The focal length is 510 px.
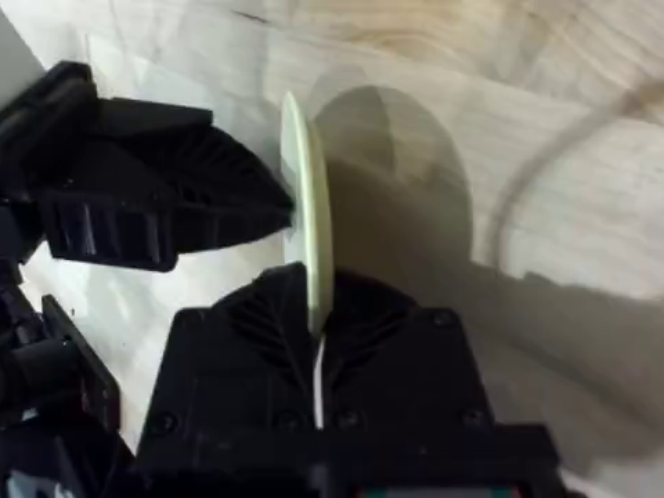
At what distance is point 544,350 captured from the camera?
187mm

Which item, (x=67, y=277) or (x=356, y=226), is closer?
(x=356, y=226)

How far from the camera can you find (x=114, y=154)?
209 millimetres

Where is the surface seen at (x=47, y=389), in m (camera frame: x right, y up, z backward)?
(-0.311, -0.154, -0.544)

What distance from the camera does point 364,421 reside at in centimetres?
11.0

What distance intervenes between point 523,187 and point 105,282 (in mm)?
422

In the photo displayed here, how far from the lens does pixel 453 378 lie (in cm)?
12.5

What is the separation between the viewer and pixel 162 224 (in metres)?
0.200

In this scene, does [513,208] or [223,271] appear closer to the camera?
[513,208]

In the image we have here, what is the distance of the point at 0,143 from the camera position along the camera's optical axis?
7.09 inches

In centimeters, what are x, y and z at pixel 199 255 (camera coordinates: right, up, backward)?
(-9.1, -0.4, -34.6)

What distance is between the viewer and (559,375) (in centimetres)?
18.6

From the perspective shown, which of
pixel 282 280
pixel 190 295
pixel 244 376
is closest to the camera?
pixel 244 376

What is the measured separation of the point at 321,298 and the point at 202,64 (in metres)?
0.197

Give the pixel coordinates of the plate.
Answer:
[306,208]

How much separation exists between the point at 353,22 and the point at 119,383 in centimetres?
44.5

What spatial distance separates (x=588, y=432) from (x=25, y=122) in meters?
0.239

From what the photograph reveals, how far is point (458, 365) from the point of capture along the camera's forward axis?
129mm
